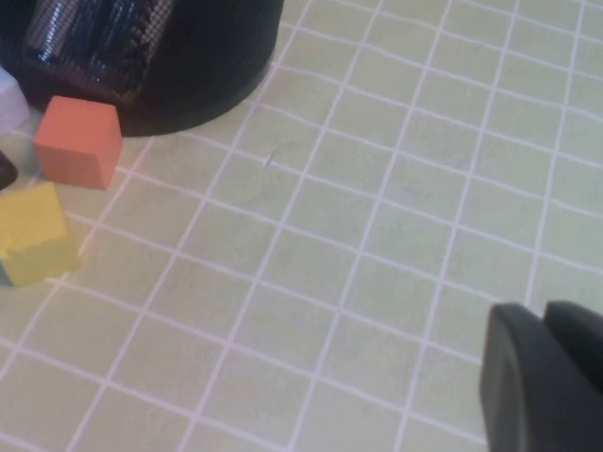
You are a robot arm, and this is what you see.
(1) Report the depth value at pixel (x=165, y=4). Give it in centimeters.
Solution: Approximately 37.6 centimeters
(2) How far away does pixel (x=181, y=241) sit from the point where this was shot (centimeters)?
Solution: Approximately 36.3 centimeters
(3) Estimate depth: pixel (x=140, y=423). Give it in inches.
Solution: Approximately 12.1 inches
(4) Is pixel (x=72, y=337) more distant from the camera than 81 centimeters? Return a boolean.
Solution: False
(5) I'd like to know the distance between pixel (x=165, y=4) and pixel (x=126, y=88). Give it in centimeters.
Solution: Approximately 5.3 centimeters
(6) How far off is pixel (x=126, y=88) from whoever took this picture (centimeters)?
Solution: Approximately 38.2 centimeters
